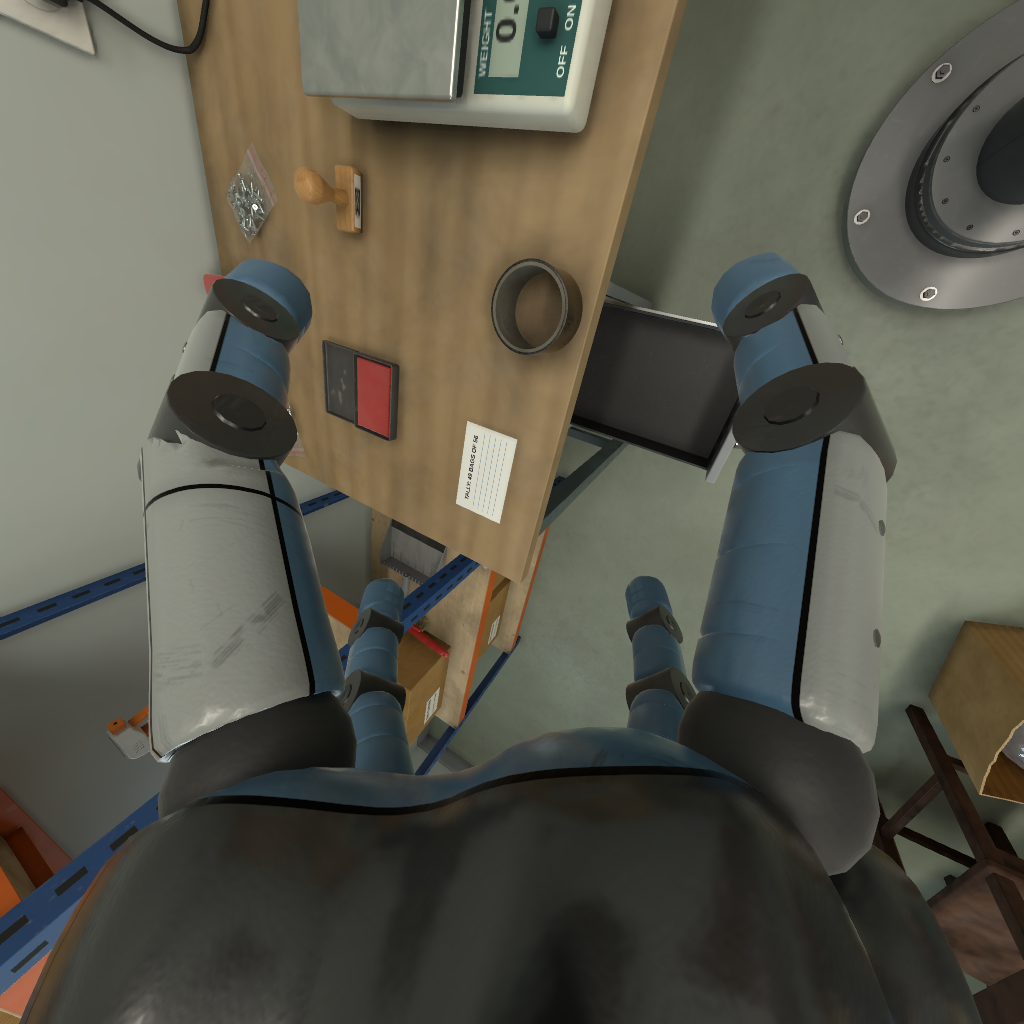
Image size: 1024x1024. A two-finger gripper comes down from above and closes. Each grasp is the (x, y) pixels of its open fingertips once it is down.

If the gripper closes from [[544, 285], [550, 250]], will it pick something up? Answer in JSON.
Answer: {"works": true}

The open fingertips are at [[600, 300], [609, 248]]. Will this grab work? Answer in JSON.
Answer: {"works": false, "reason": "misses"}

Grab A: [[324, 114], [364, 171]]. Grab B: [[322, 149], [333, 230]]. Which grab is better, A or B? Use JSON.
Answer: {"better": "B", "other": "misses"}

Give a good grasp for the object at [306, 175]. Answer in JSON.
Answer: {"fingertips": [[318, 227], [330, 152]]}

